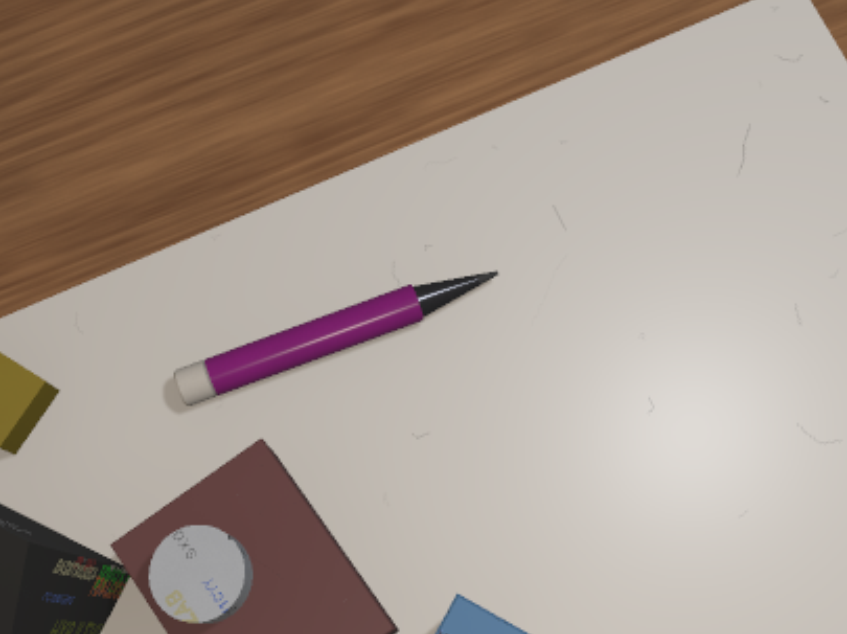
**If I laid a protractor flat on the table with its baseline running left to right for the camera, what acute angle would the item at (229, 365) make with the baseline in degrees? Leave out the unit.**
20

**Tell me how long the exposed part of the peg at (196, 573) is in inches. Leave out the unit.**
0.6

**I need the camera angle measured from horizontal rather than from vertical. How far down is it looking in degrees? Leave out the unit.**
73

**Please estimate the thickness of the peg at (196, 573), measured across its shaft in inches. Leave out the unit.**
1.2

